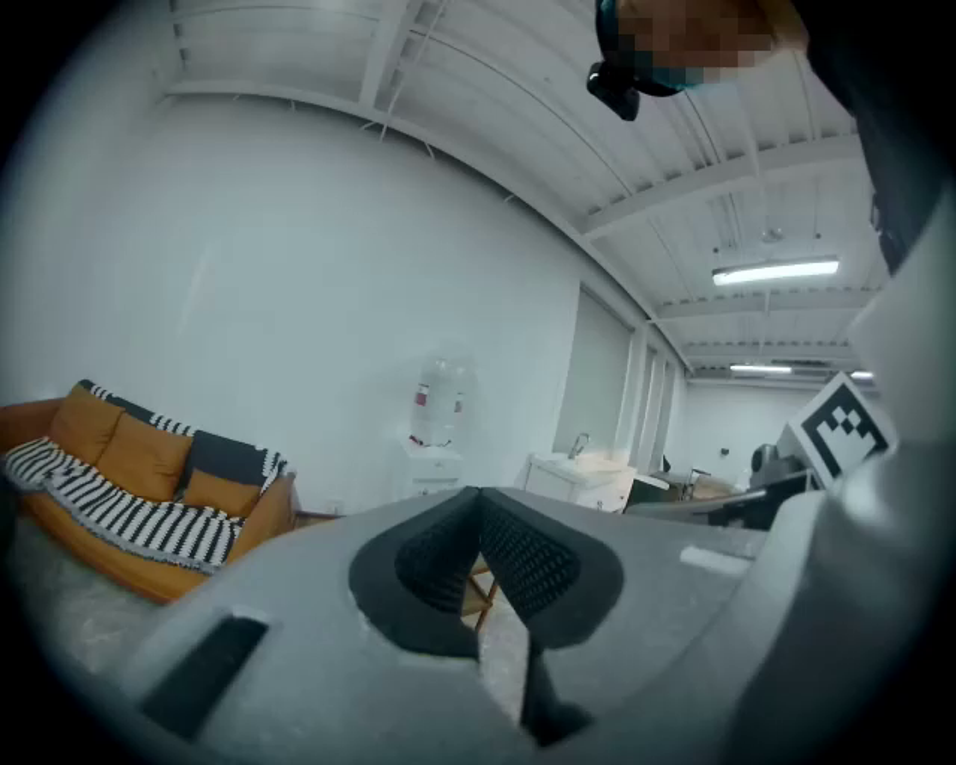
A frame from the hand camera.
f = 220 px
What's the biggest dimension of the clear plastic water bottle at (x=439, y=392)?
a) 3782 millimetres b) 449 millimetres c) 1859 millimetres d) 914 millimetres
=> b) 449 millimetres
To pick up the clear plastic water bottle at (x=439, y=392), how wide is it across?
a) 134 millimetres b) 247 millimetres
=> b) 247 millimetres
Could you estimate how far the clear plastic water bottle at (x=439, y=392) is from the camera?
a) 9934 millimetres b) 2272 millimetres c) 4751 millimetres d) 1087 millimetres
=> d) 1087 millimetres
